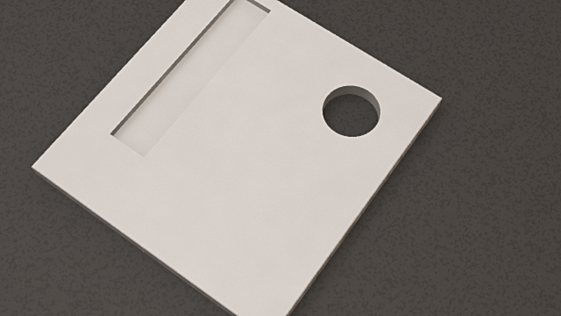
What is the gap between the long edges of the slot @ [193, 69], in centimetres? 2.5
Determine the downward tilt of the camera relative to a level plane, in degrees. 65
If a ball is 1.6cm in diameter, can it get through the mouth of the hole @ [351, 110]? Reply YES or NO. YES
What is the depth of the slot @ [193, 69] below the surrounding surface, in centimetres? 0.5
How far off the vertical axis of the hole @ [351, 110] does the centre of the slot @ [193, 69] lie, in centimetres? 9.4
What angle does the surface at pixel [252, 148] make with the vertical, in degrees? 90
